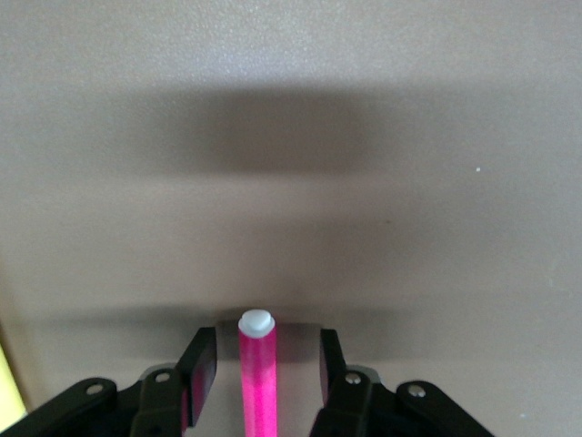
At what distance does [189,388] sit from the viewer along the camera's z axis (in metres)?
0.121

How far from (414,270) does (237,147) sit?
8.8 cm

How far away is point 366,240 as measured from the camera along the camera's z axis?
0.470ft

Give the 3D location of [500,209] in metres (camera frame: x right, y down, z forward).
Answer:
(0.082, -0.004, 0.139)

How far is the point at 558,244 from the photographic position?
5.66 inches

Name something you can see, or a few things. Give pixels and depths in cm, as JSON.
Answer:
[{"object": "brown table", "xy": [364, 137], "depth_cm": 12.9}, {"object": "magenta pen", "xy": [256, 383], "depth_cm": 14.9}]

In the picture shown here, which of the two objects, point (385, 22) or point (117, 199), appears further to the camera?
point (117, 199)

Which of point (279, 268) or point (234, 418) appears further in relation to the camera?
point (234, 418)

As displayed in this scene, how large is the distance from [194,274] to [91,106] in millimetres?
74

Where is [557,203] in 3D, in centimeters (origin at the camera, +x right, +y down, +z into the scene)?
(10.5, -0.6, 13.8)

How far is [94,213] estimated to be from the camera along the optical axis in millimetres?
138

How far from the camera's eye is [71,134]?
5.02 inches

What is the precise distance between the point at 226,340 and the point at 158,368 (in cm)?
4.1

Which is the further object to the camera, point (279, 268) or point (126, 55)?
point (279, 268)

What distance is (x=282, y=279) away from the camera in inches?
5.86

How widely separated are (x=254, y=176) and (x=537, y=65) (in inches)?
4.20

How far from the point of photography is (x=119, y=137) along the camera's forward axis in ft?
0.420

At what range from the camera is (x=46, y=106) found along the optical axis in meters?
0.124
